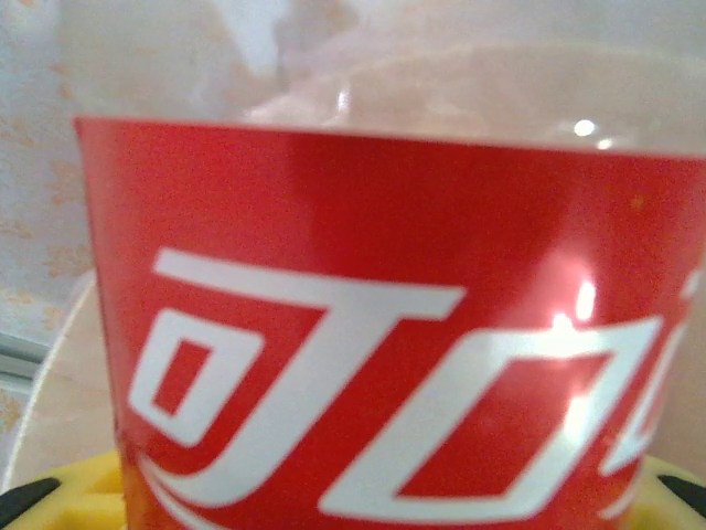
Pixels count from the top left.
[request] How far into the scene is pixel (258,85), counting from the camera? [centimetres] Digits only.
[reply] 29.6
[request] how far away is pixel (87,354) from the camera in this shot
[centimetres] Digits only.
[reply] 15.7
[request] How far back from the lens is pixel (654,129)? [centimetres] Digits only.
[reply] 13.9
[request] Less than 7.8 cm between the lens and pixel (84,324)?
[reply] no
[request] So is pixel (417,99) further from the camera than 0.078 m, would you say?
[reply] yes
